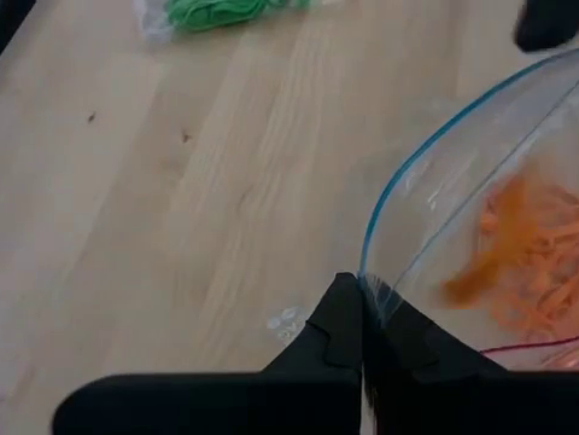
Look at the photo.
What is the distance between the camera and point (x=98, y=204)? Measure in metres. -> The camera is separated from point (x=98, y=204) by 0.270m.
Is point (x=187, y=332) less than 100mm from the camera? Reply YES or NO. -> NO
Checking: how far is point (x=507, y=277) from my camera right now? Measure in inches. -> Relative to the camera, point (x=507, y=277) sits at a depth of 9.3in.
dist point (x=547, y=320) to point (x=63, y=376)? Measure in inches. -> The estimated distance from point (x=63, y=376) to point (x=547, y=320) is 11.4in.
